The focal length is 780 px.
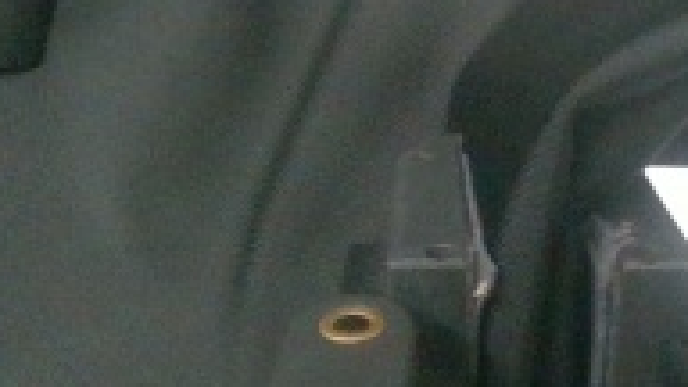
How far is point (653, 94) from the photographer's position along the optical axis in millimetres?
88

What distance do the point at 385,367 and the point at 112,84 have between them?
0.08 metres

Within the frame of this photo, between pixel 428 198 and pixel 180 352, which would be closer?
pixel 428 198

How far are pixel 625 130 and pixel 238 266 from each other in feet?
0.19

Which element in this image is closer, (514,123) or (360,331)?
(360,331)

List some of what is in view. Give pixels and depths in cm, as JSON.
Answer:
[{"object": "cloth", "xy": [266, 94], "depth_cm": 12.3}]

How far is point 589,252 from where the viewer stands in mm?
81

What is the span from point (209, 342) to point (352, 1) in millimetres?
54

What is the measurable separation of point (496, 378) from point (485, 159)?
0.03m

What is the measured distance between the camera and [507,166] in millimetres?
93

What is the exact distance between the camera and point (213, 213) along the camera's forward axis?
12.1 cm

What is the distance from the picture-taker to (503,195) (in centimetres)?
9.2

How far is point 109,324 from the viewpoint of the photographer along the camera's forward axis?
4.78 inches

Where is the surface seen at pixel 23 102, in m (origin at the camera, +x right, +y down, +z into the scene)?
(-0.052, -0.015, 0.134)

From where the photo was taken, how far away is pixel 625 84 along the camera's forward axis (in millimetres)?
88

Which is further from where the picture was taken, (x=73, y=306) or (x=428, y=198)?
(x=73, y=306)

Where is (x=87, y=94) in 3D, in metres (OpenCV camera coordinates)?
(-0.041, -0.016, 0.130)

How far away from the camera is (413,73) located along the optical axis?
11.0 cm
